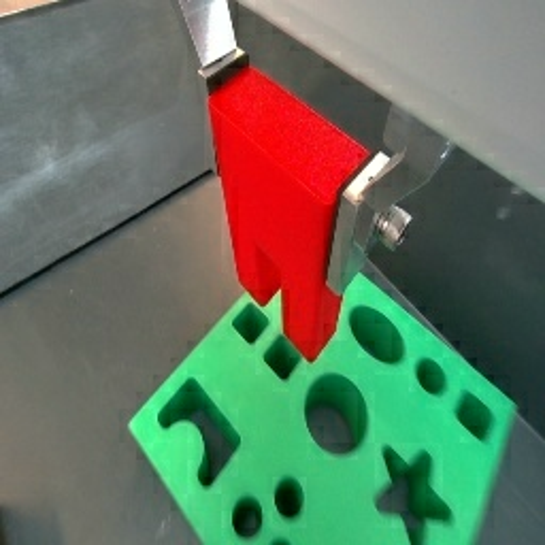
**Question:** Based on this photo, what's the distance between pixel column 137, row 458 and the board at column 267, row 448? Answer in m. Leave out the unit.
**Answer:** 0.125

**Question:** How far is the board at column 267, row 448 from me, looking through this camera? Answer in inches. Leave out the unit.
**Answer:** 10.1

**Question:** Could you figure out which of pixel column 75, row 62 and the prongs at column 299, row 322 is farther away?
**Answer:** pixel column 75, row 62

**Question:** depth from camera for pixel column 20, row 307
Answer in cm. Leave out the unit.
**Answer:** 36.5

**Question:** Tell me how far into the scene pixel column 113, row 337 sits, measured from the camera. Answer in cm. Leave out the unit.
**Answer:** 35.1

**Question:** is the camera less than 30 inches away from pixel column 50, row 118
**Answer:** yes

